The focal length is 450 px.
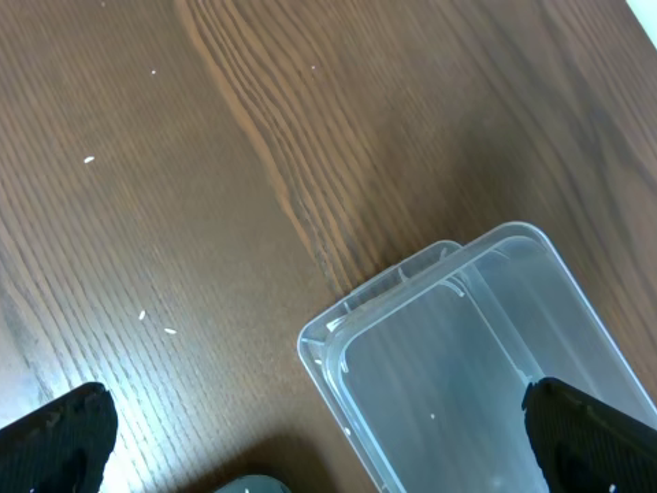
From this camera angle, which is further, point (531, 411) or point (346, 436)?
point (346, 436)

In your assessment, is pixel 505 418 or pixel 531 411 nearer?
pixel 531 411

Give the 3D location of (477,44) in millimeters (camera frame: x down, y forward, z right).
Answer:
(-166, 366, 121)

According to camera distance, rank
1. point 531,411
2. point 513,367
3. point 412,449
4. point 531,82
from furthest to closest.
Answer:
point 531,82 → point 513,367 → point 412,449 → point 531,411

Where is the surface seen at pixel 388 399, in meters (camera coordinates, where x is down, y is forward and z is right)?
(0.105, 0.307, 0.041)

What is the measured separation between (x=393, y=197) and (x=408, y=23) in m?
0.146

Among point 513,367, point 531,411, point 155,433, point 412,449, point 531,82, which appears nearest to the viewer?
point 531,411

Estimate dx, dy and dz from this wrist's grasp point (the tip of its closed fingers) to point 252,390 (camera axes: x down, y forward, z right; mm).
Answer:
(63, 201, -48)

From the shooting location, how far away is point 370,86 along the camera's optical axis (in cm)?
34.4

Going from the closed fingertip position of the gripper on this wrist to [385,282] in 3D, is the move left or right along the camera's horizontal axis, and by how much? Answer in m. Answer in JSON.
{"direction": "right", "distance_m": 0.044}

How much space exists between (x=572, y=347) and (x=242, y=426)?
0.807ft

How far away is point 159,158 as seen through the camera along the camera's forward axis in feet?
1.013

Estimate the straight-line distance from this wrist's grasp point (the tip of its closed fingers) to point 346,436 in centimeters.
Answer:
22.7

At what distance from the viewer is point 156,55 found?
0.320 m

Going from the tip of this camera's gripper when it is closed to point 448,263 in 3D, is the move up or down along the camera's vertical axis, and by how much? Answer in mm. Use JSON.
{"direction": "up", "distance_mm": 25}

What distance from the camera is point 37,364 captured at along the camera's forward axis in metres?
0.276

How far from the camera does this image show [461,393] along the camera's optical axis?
1.038ft

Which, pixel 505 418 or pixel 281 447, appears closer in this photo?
pixel 281 447

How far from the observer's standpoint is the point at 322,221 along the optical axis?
1.054 ft

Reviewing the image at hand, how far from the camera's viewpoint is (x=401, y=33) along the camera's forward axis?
1.168 feet

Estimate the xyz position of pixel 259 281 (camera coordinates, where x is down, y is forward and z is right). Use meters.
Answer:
(0.024, 0.307, -0.048)

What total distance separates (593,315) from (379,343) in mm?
171

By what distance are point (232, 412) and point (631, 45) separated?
1.465 ft

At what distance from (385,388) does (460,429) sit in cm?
6.2

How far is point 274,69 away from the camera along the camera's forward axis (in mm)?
333

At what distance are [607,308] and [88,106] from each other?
1.364 ft

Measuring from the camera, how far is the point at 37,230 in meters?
0.288
